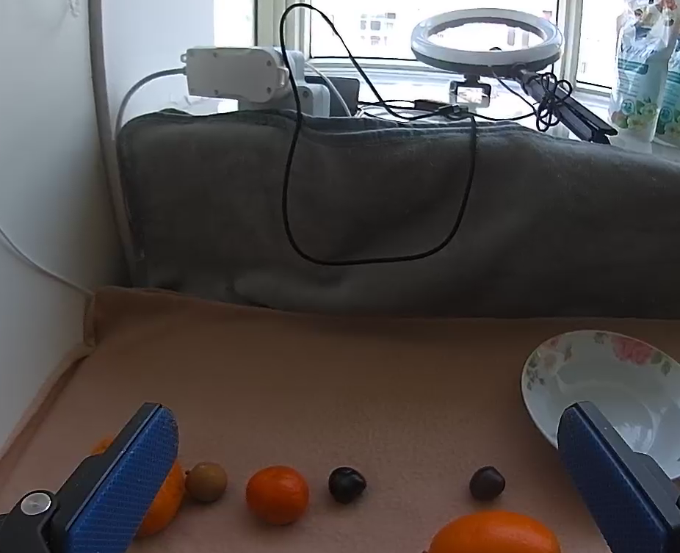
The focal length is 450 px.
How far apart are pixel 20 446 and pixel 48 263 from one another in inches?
6.46

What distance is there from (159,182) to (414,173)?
24.5cm

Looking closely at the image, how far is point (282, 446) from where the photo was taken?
1.064 feet

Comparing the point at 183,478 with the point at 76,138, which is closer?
the point at 183,478

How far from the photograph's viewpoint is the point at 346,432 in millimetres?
336

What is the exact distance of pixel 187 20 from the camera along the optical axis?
1.695 ft

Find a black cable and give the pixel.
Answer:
[286,197]

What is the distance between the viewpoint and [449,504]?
276mm

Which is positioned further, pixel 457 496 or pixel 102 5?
pixel 102 5

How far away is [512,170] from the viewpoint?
361 mm

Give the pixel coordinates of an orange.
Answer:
(161,503)

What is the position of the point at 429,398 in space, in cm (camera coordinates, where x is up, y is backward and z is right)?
(-10.2, -36.3, 7.4)

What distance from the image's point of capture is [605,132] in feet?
1.228

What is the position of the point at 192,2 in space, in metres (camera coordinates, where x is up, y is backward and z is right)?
(0.372, -0.514, -0.208)

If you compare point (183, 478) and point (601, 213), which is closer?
point (183, 478)

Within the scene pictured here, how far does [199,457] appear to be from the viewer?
0.312 metres

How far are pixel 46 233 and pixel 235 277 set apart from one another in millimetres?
199

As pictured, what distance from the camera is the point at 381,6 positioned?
99.6 centimetres

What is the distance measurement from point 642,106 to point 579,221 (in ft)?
0.894
